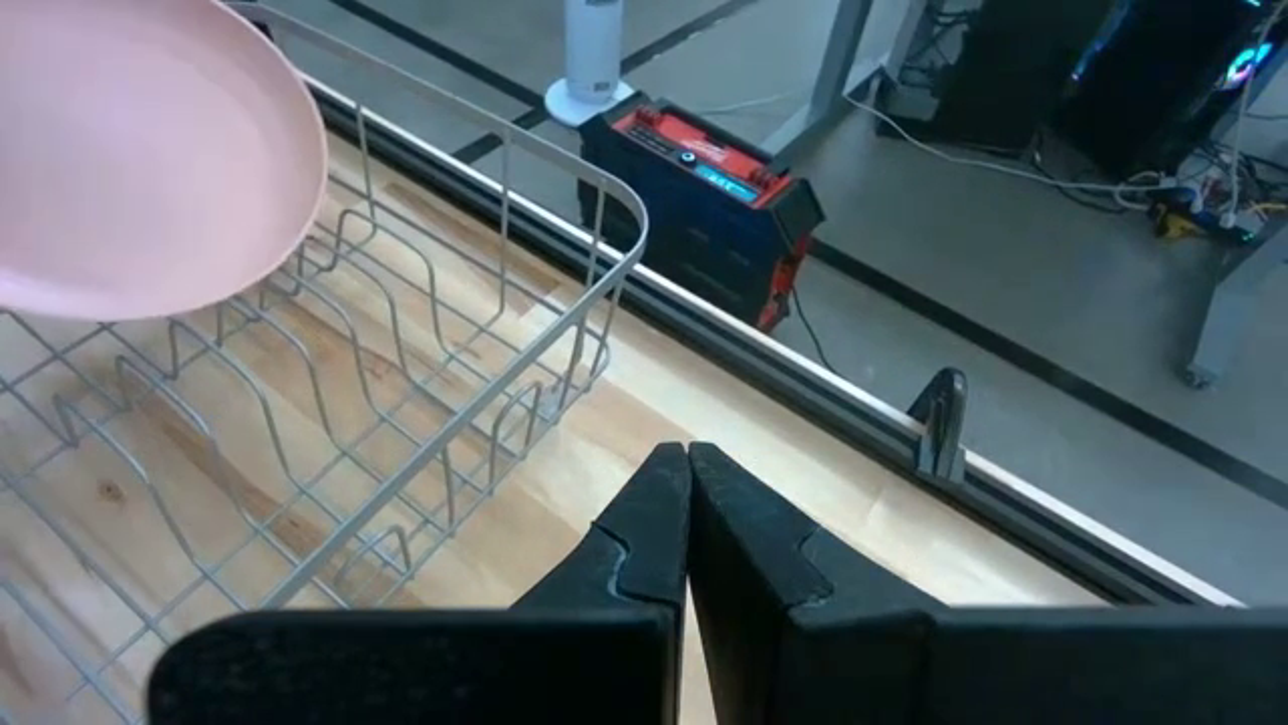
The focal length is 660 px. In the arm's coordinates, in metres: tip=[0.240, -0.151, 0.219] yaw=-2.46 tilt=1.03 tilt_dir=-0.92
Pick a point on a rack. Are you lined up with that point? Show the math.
Rack: pixel (262, 444)
Where the gripper would land, going straight down: (637, 722)
Gap right in the image ≈ -0.210 m
Gap up in the image ≈ 0.136 m
Image right, in the arm's axes = (cos(yaw), sin(yaw)) = (cos(-2.46), sin(-2.46)) = (-0.777, -0.630)
Image up, in the arm's axes = (-sin(yaw), cos(yaw)) = (0.630, -0.777)
Move = gap right × image right + gap up × image up = -0.210 × (-0.777, -0.630) + 0.136 × (0.630, -0.777) = (0.249, 0.027) m
New position = tip + move = (0.240, -0.151) + (0.249, 0.027) = (0.489, -0.124) m
Distance to move = √(0.249² + 0.027²) = 0.250 m
Lined up (within 0.02 m)? 0.250 ≥ 0.02, so no
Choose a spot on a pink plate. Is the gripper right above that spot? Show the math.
Pink plate: pixel (164, 133)
Where the gripper would land, going straight down: (637, 722)
Gap right in the image ≈ -0.227 m
Gap up in the image ≈ 0.215 m
Image right, in the arm's axes = (cos(yaw), sin(yaw)) = (cos(-2.46), sin(-2.46)) = (-0.777, -0.630)
Image up, in the arm's axes = (-sin(yaw), cos(yaw)) = (0.630, -0.777)
Move = gap right × image right + gap up × image up = -0.227 × (-0.777, -0.630) + 0.215 × (0.630, -0.777) = (0.312, -0.024) m
New position = tip + move = (0.240, -0.151) + (0.312, -0.024) = (0.552, -0.175) m
Distance to move = √(0.312² + (-0.024)²) = 0.313 m
Lined up (within 0.02 m)? 0.313 ≥ 0.02, so no
